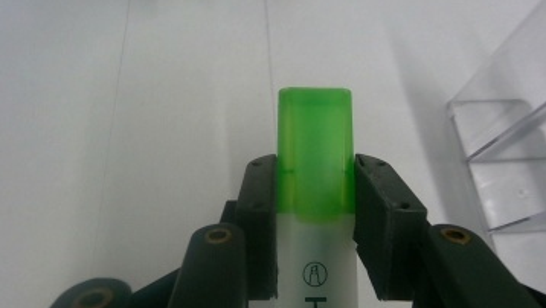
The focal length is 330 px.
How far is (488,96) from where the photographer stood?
196 mm

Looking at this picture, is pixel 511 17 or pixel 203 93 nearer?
pixel 203 93

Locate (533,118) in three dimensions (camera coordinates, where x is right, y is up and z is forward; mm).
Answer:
(134, 19, 165)

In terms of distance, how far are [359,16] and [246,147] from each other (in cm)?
13.2

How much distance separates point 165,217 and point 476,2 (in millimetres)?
268

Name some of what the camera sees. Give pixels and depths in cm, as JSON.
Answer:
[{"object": "highlighter", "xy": [314, 211], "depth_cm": 8.4}]

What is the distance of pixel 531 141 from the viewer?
0.601 feet

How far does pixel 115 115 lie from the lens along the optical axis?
191 mm

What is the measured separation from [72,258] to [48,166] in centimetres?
5.1

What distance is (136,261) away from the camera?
6.23 inches

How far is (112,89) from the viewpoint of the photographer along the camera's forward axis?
0.198 m

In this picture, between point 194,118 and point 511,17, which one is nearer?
point 194,118

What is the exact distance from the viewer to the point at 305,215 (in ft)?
0.278

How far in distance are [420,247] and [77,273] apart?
0.154m

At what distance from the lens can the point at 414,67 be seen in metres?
0.217

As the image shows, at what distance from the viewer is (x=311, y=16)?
0.769ft

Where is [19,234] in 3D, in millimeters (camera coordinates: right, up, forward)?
(-122, -39, 162)

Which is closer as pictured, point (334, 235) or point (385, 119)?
point (334, 235)
